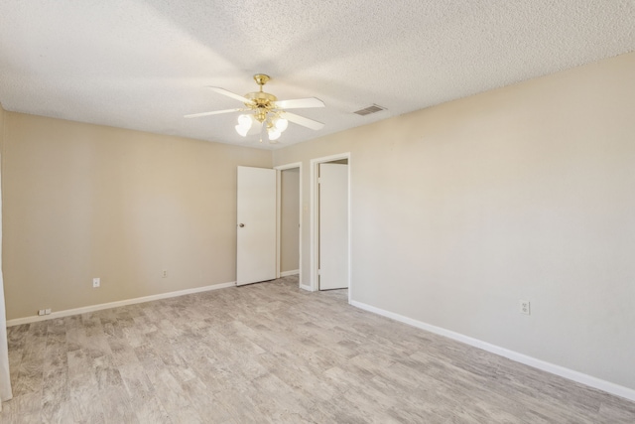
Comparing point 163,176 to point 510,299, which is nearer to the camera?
point 510,299

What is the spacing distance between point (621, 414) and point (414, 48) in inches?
107

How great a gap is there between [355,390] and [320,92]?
2508mm

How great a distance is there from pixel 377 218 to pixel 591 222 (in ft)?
6.40

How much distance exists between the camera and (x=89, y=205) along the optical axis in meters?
3.61

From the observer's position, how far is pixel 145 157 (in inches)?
158

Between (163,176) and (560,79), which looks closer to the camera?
(560,79)

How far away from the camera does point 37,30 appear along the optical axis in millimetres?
1744

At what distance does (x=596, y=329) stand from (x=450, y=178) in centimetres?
161

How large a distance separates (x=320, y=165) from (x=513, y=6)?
3172mm

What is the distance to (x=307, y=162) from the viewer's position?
463 centimetres

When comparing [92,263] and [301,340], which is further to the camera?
[92,263]

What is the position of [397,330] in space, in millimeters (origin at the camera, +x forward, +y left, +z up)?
(3094, -864, -1277)

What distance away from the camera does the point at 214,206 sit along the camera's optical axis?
15.3 feet

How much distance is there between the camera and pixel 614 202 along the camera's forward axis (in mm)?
2037

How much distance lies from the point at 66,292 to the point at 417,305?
4.15 meters

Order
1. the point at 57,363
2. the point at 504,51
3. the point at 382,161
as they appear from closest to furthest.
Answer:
1. the point at 504,51
2. the point at 57,363
3. the point at 382,161

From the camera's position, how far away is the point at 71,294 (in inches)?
138

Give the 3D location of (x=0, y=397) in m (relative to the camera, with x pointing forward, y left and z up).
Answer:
(1.84, 2.04, -1.20)

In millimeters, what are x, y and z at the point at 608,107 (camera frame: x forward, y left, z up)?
(2057, -2094, 749)

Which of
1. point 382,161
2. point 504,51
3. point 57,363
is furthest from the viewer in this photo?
point 382,161

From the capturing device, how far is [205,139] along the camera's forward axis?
176 inches

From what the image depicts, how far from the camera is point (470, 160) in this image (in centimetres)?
277
